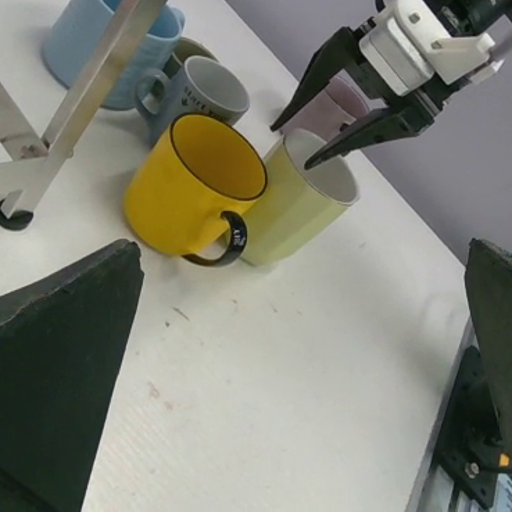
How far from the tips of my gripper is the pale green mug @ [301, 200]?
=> Looks like 285 millimeters.
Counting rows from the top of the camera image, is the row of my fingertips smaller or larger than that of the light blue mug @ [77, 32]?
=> The row number is larger for the fingertips.
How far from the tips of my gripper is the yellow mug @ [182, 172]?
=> Looks like 251 millimeters.
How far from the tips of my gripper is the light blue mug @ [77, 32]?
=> Looks like 395 millimeters.
